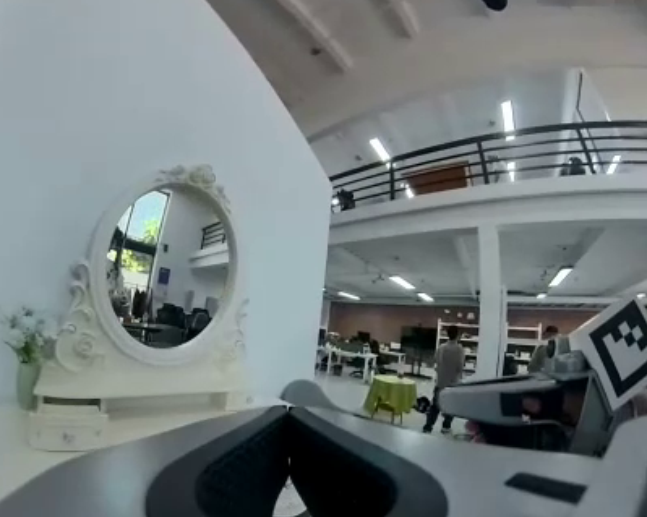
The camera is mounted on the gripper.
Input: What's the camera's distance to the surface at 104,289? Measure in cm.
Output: 50 centimetres
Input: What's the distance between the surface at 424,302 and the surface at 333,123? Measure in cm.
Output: 419 centimetres
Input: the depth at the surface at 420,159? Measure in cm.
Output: 353 centimetres
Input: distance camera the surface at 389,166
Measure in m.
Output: 3.59 metres
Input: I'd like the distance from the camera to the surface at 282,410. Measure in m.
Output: 0.09 metres
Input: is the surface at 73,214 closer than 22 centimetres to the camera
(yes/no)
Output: No
